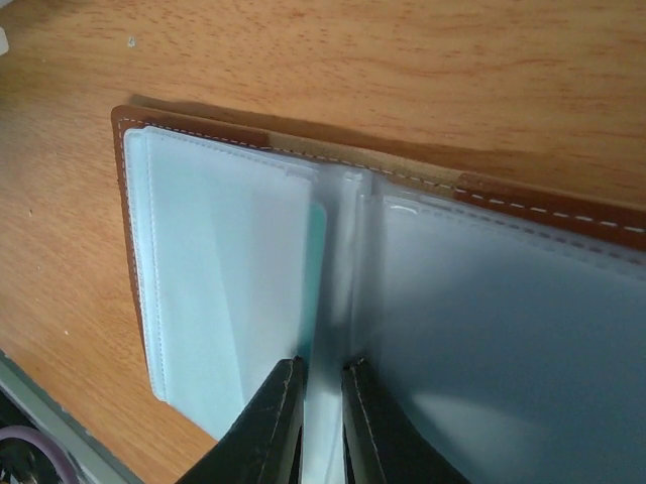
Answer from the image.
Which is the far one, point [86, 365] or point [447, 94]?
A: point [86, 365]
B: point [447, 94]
A
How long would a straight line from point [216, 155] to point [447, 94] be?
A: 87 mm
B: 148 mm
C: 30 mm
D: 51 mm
D
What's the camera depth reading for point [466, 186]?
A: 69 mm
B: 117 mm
A
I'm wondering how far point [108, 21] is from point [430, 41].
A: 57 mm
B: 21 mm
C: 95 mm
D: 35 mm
C
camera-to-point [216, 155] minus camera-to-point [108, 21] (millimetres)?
-22 mm
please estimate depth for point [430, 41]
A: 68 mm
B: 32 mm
A
